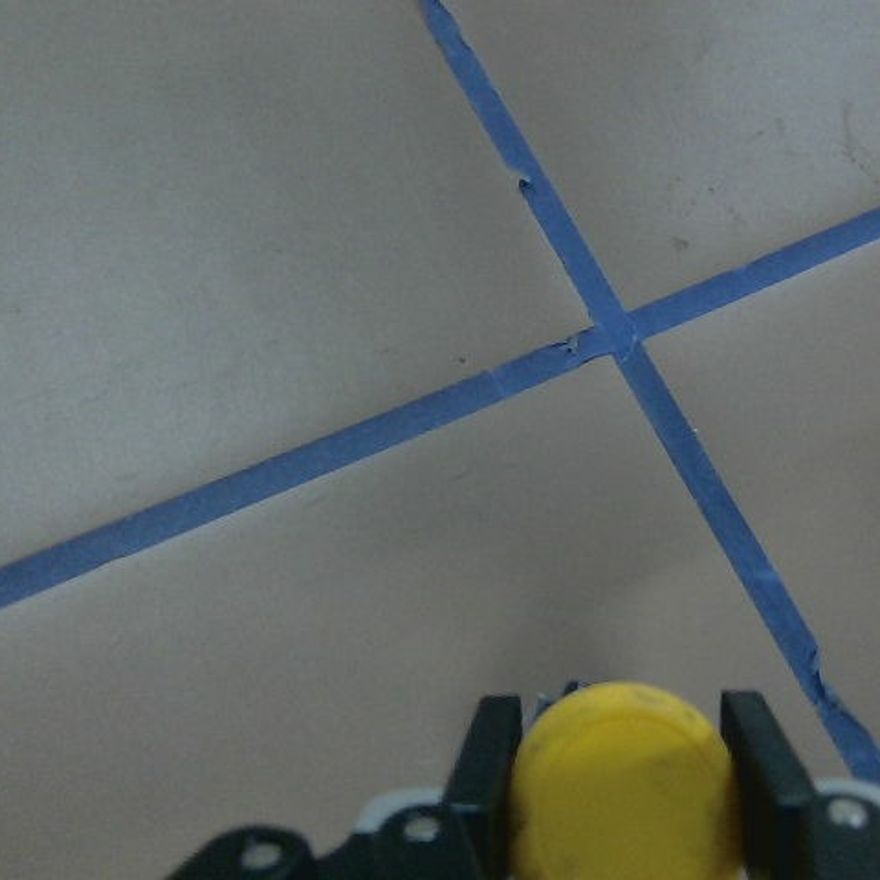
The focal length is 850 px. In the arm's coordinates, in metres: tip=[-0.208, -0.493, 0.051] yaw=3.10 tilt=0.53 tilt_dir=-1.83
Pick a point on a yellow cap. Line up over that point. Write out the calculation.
Yellow cap: at (620, 796)
Where the gripper would land: (616, 747)
Error right in the picture ≈ -0.005 m
Error up in the picture ≈ -0.009 m
Picture right, in the arm's axes = (cos(yaw), sin(yaw)) = (cos(3.10), sin(3.10)) = (-0.999, 0.042)
Picture up, in the arm's axes = (-sin(yaw), cos(yaw)) = (-0.042, -0.999)
Move = error right · picture right + error up · picture up = -0.005 · (-0.999, 0.042) + (-0.009) · (-0.042, -0.999) = (0.005, 0.009) m
Target = tip + move = (-0.208, -0.493) + (0.005, 0.009) = (-0.203, -0.484) m
Distance to move = √(0.005² + 0.009²) = 0.010 m
Already lined up (within 0.02 m)? 0.010 < 0.02, so yes
